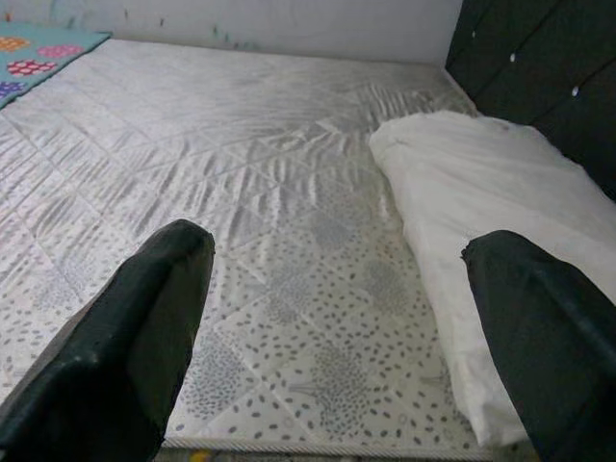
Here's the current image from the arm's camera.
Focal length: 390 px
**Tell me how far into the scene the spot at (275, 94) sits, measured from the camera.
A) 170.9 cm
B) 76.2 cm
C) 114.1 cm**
C

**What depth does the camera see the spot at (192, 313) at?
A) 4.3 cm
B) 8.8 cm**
B

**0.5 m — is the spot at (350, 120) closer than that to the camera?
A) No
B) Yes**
A

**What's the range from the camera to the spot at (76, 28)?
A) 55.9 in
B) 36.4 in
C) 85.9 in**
A

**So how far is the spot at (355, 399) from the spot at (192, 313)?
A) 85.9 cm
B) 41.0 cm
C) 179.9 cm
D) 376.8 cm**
B

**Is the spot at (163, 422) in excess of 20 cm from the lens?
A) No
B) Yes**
A

